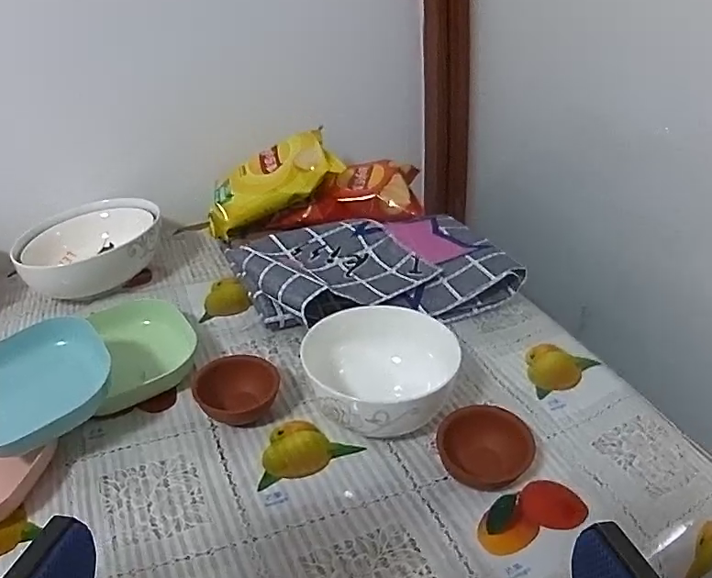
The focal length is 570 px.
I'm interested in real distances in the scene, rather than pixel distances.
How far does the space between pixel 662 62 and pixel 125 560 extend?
2.124 ft

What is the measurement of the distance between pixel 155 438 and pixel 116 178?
442mm

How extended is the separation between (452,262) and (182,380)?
30.4cm

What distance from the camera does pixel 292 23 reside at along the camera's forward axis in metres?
0.730

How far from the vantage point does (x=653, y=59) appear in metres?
0.494

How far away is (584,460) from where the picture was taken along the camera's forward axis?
39.5 cm

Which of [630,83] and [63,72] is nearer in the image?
[630,83]

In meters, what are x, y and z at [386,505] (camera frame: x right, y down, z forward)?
(0.022, 0.148, 0.367)

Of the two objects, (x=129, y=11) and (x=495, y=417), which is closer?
(x=495, y=417)

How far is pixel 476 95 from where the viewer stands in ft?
2.640

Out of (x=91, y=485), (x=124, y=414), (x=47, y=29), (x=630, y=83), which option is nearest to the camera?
(x=91, y=485)

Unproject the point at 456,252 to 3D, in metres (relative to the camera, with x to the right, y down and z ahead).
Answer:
(0.109, -0.041, 0.610)

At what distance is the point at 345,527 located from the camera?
35.1 centimetres

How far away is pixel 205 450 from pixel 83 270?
0.276 m

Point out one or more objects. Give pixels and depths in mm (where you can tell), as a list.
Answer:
- checked cloth [376,268]: 601 mm
- blue plate [32,397]: 413 mm
- green plate [149,348]: 528 mm
- large white bowl [86,245]

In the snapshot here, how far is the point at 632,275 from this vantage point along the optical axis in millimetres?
604

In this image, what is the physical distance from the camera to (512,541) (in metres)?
0.336

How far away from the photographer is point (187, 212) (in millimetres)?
789
